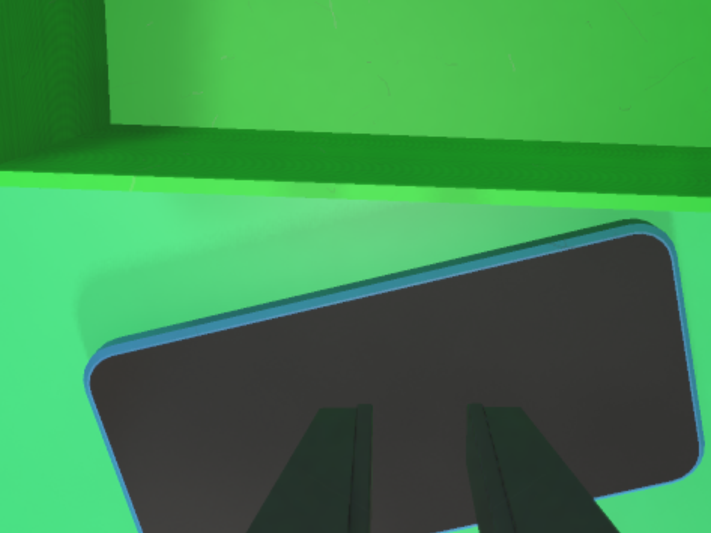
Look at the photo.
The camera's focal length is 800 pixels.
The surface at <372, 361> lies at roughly 186 mm from the camera.
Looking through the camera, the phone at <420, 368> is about 187 mm away.
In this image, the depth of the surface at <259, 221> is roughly 186 mm.
